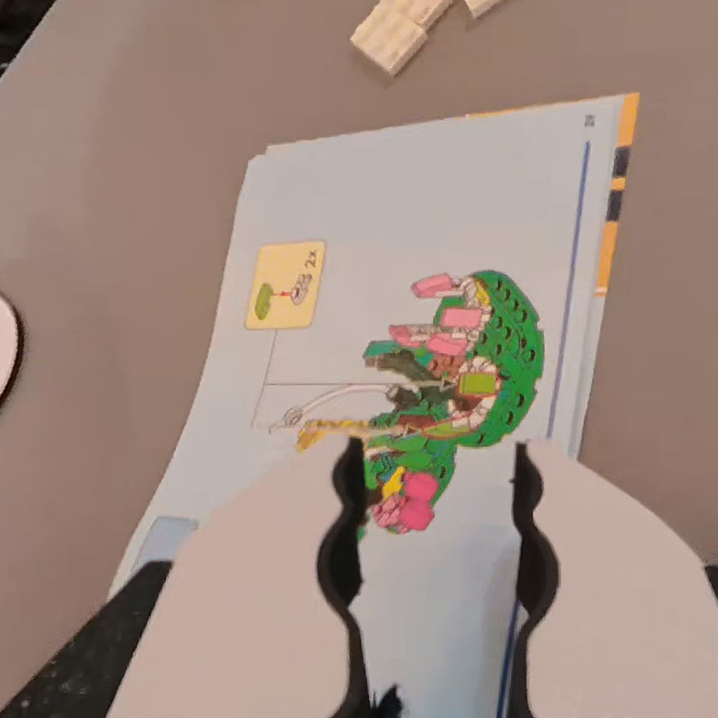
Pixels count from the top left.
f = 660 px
**Question:** Compute the depth of the spot at (x=89, y=36) in camera coordinates. (in millimetres)
**Answer:** That's 341 millimeters.

**Question:** What's the range from the camera to the spot at (x=135, y=75)? (in millimetres)
**Answer:** Its depth is about 313 millimeters.

**Question:** Would the spot at (x=215, y=465) be farther from the viewpoint than the spot at (x=140, y=89)?
**Answer:** no

**Question:** distance from camera to the spot at (x=29, y=188)? (in millimetres)
**Answer:** Somewhere near 324 millimeters.

